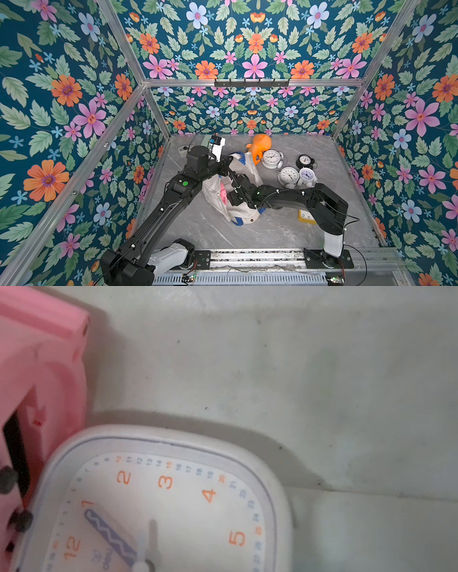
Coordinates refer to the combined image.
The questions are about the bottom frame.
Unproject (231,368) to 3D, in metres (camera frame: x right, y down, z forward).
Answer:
(0.000, -0.019, 0.123)

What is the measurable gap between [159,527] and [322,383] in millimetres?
72

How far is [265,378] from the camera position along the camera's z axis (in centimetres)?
12.5

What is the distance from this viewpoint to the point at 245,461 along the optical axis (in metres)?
0.11

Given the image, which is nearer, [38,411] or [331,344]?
[38,411]

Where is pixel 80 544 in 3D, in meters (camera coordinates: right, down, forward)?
(-0.051, 0.037, 0.102)

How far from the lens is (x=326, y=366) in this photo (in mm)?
122

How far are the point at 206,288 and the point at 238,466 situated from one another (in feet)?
0.17

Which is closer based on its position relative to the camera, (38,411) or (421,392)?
(38,411)

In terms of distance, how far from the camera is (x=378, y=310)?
11.3cm

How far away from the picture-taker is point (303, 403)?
129 mm

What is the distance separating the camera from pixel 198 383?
0.12 meters

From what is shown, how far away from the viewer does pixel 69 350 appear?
9.1cm

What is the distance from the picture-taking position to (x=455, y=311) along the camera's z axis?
4.42 inches

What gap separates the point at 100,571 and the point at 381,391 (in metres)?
0.11

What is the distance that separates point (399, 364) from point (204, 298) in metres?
0.06

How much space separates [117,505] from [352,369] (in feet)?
0.29

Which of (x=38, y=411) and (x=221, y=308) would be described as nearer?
(x=38, y=411)

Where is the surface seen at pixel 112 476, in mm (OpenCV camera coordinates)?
(-41, 16, 108)

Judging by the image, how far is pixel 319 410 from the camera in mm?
130

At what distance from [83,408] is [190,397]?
0.133 feet
